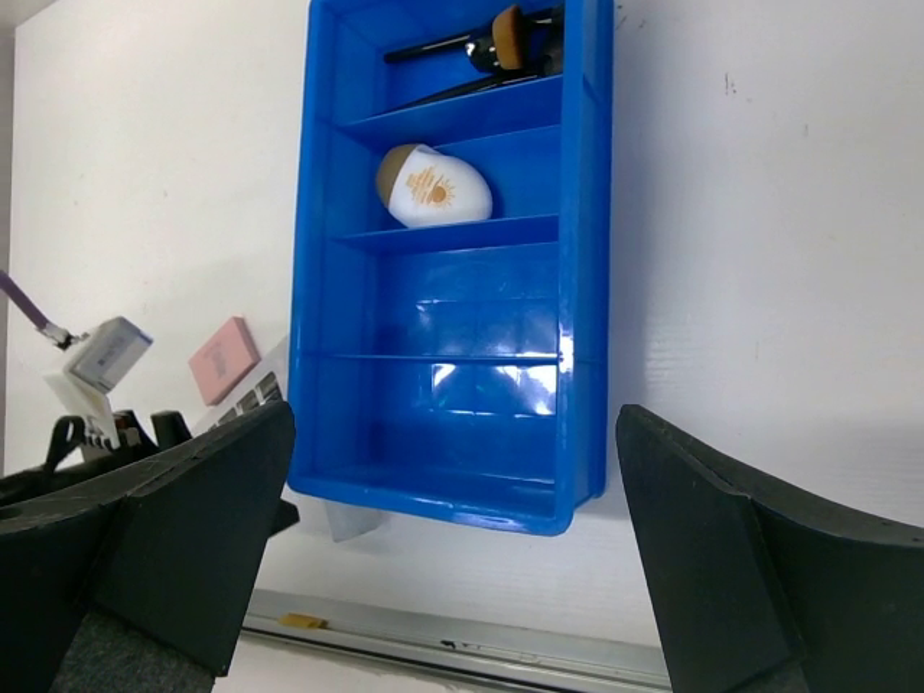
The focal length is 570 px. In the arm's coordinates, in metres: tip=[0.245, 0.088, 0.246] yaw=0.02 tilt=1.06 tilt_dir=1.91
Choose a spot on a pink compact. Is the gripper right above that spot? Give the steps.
Pink compact: pixel (223, 358)
Spot straight below the gripper: (649, 407)
Gap right in the picture ≈ -0.376 m
Gap up in the picture ≈ 0.043 m
Picture right, in the arm's axes = (cos(yaw), sin(yaw)) = (cos(0.02), sin(0.02)) = (1.000, 0.020)
Picture up, in the arm's axes = (-sin(yaw), cos(yaw)) = (-0.020, 1.000)
Move = gap right * picture right + gap up * picture up = -0.376 * (1.000, 0.020) + 0.043 * (-0.020, 1.000) = (-0.377, 0.035) m
New position = tip + move = (0.245, 0.088) + (-0.377, 0.035) = (-0.132, 0.123) m
Distance to move = sqrt((-0.377)^2 + 0.035^2) = 0.379 m
Lined up (within 0.02 m)? 0.379 >= 0.02, so no
